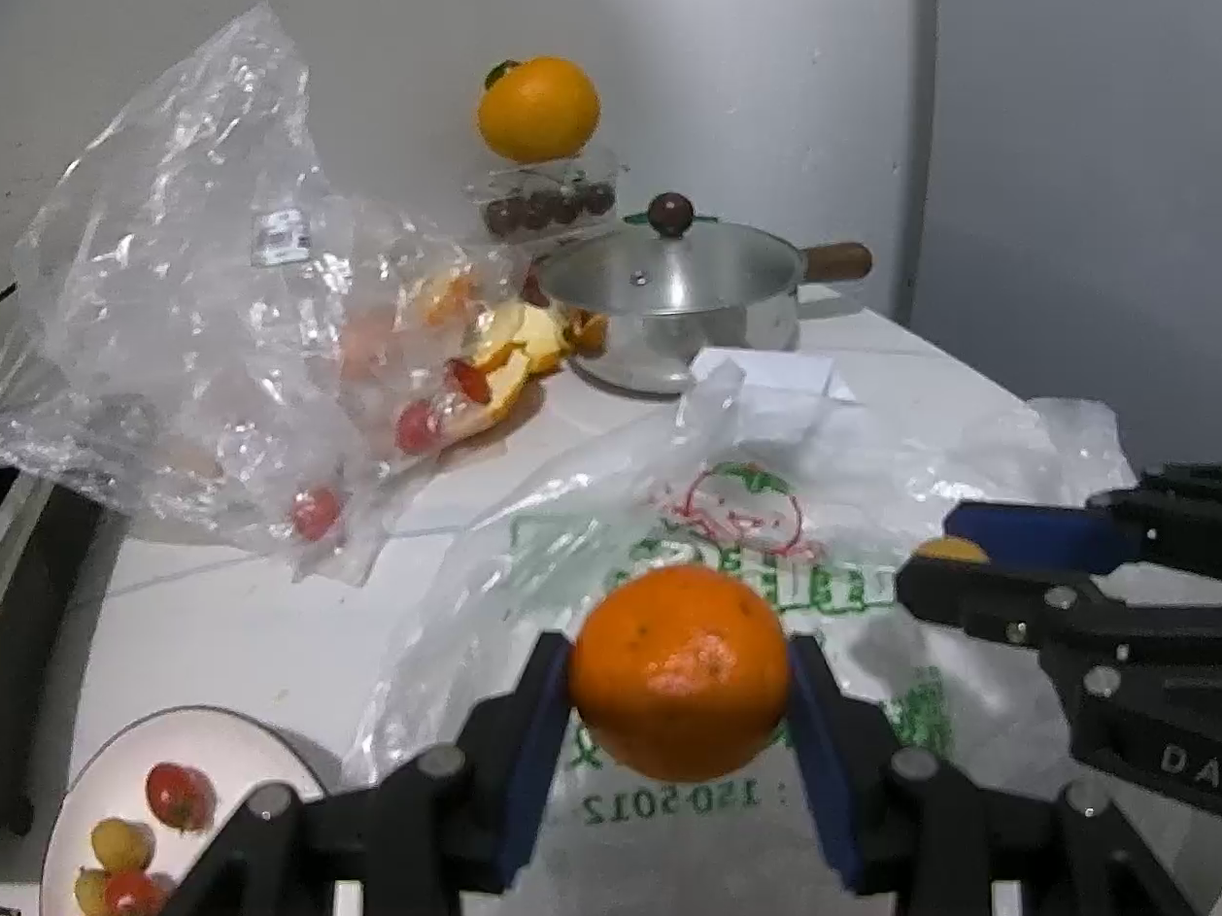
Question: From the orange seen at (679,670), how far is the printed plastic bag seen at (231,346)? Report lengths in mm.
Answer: around 267 millimetres

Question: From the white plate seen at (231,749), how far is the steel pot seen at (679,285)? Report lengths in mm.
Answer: around 310 millimetres

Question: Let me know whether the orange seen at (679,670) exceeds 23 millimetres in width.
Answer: yep

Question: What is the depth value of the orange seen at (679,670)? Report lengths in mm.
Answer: around 102 millimetres

